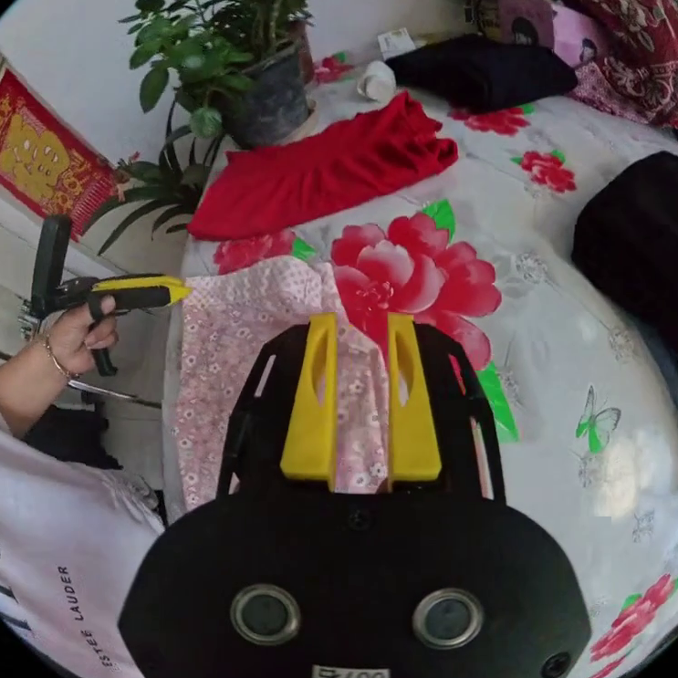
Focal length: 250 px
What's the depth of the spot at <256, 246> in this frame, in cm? 28.6 centimeters
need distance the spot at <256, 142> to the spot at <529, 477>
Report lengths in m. 0.548 meters
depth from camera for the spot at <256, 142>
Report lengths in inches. 13.2 inches
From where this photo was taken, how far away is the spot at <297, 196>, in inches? 11.2 inches
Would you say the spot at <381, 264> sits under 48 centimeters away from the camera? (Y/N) Y
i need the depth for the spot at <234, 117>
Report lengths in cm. 27.7 centimeters
